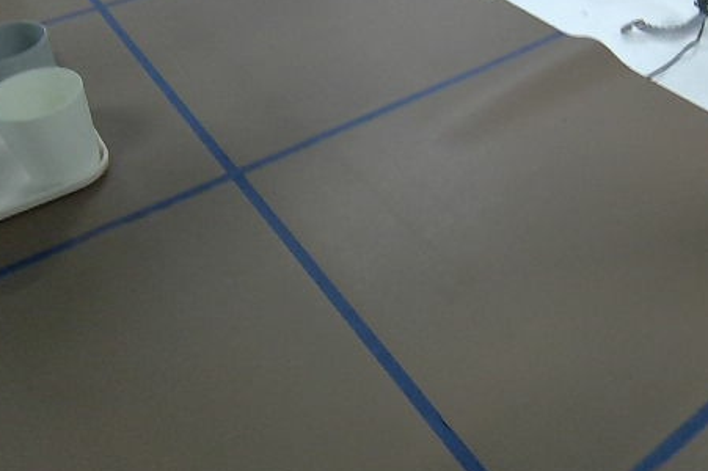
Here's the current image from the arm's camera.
From the lens, the white cup at [40, 112] is about 621 millimeters away.
Lengthwise, the white cup at [40, 112] comes in at around 100 millimeters.
